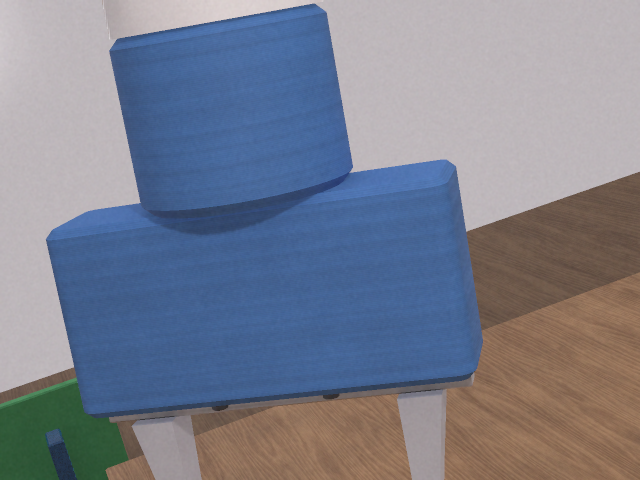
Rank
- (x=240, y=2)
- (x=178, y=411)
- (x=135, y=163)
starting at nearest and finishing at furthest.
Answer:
(x=240, y=2) < (x=135, y=163) < (x=178, y=411)

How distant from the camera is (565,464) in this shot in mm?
833

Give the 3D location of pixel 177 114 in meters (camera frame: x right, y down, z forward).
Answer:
(-0.038, -0.033, 0.326)

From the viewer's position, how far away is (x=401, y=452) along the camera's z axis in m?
0.92

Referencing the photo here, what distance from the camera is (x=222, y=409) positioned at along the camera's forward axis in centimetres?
36.0

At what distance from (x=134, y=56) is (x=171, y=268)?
0.203 feet

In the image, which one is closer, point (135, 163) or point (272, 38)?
point (272, 38)

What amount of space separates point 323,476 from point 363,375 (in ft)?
1.93

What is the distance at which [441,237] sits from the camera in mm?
333

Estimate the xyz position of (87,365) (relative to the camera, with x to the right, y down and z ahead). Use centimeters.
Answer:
(-6.9, 3.7, 36.3)

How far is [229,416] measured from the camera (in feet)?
11.86

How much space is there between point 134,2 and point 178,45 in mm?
17

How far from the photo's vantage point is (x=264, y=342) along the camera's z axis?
35.0 cm

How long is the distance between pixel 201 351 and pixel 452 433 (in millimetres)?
603

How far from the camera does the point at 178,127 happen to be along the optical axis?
0.33 metres

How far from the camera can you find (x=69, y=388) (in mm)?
3164

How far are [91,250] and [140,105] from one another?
48 mm

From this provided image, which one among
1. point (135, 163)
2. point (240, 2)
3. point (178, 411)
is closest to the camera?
point (240, 2)

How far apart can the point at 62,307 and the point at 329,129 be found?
96 mm

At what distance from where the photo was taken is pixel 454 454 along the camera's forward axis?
2.936 ft

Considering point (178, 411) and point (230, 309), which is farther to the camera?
point (178, 411)

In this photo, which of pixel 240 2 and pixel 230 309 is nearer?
pixel 240 2

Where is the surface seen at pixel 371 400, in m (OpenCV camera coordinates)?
(0.044, 0.137, 1.040)
